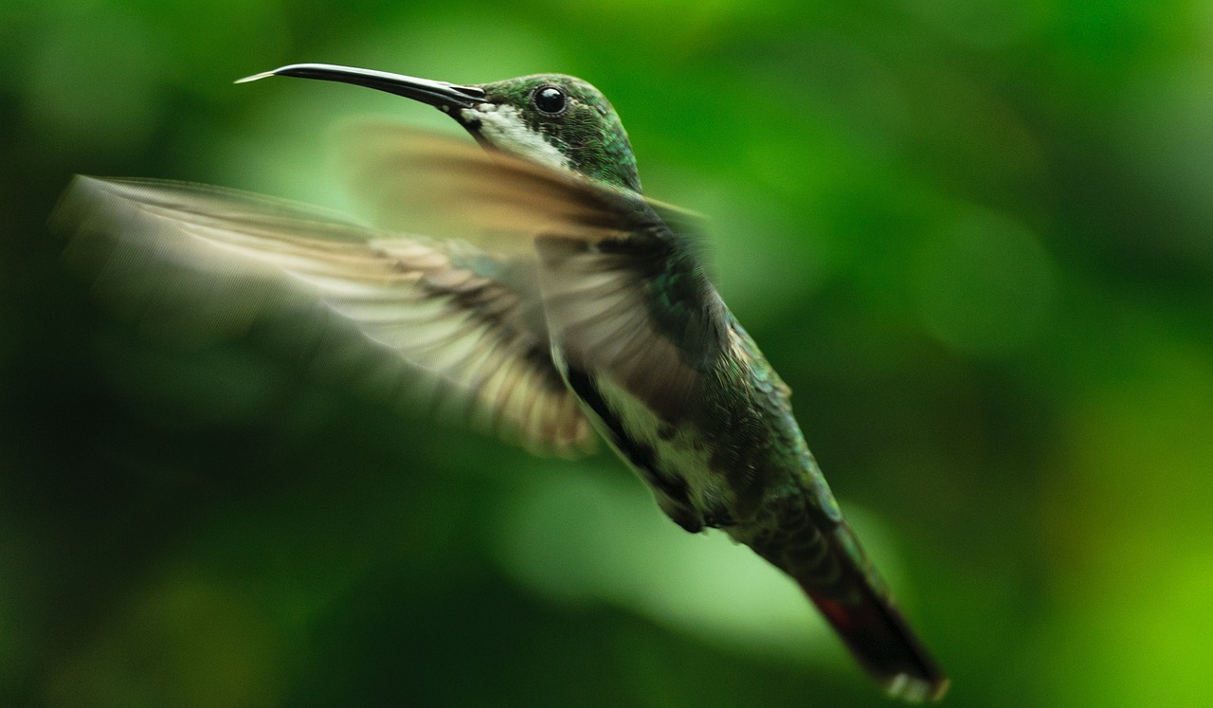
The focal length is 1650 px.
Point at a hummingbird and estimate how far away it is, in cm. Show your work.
Pixel: (541, 319)
Opposite edges: (81, 179), (948, 682)
Span in the image = √((948 - 81)² + (682 - 179)²) = 1002 px
Real span ≈ 10.6 cm
Depth = focal length × real span / span in the image = 1650 × 10.6 / 1002 = 17.5 cm
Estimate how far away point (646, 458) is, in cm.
17.4
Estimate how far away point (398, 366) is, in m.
0.175
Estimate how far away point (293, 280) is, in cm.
16.8
